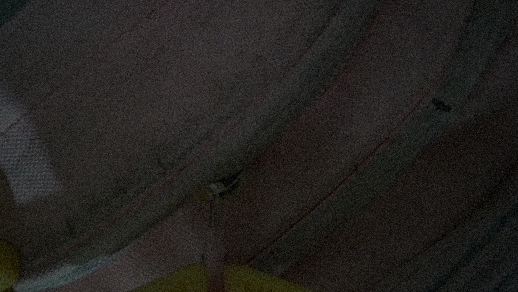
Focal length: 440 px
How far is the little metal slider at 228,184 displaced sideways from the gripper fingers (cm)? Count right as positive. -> 0.3
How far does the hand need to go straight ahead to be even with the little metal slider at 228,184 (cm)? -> 1.1
